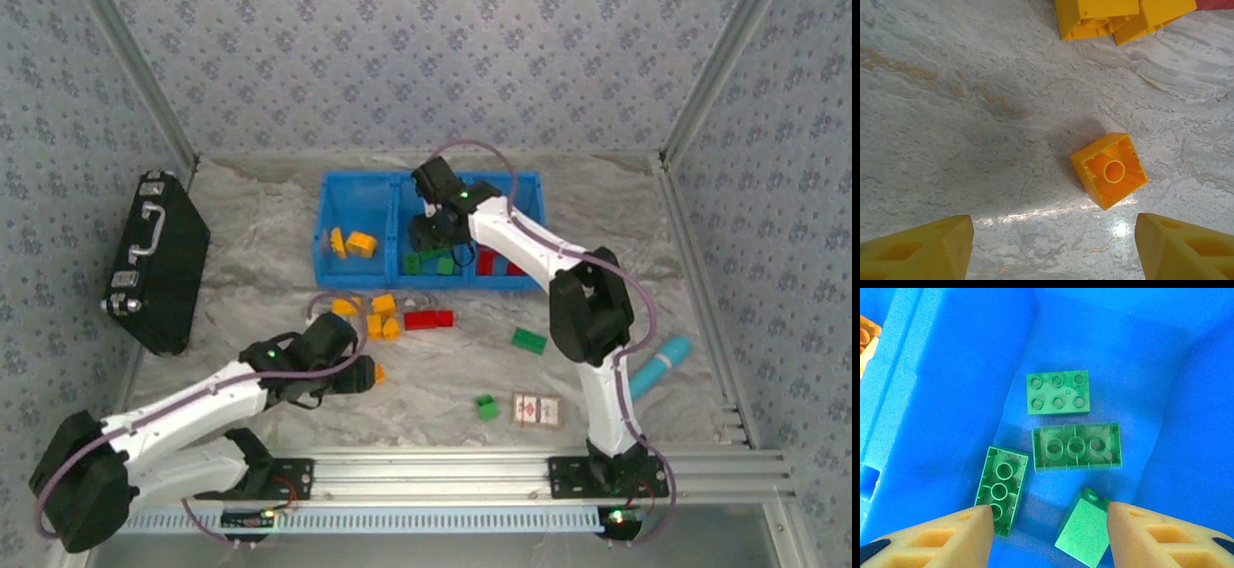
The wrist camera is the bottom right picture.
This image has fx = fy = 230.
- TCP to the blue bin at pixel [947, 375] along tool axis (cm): 3.8
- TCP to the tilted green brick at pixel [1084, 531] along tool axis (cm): 4.1
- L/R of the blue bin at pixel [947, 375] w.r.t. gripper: left
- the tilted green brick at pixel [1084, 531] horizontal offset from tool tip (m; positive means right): 0.024
